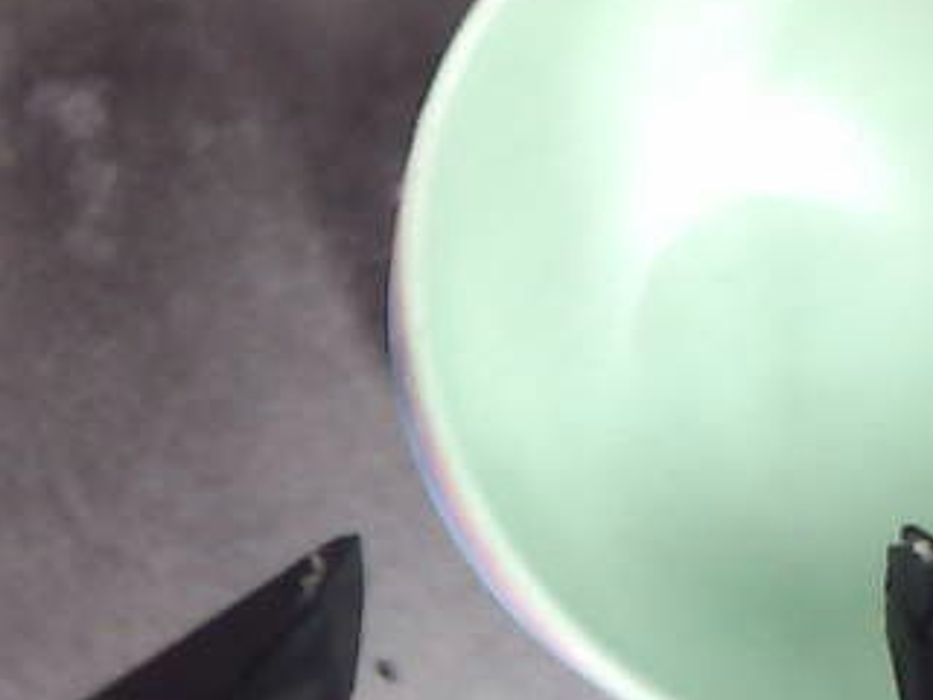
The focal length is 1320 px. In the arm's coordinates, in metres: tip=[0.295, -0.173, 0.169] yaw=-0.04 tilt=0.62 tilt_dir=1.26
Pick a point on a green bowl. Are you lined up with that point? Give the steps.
Green bowl: pixel (870, 176)
Going straight down, the gripper lands at: (543, 594)
Error right in the picture ≈ 0.078 m
Error up in the picture ≈ 0.092 m
Picture right, in the arm's axes = (cos(yaw), sin(yaw)) = (cos(-0.04), sin(-0.04)) = (0.999, -0.040)
Picture up, in the arm's axes = (-sin(yaw), cos(yaw)) = (0.040, 0.999)
Move = error right × picture right + error up × picture up = 0.078 × (0.999, -0.040) + 0.092 × (0.040, 0.999) = (0.082, 0.089) m
Target = tip + move = (0.295, -0.173) + (0.082, 0.089) = (0.377, -0.084) m
Distance to move = √(0.082² + 0.089²) = 0.121 m
Lined up (within 0.02 m)? 0.121 ≥ 0.02, so no
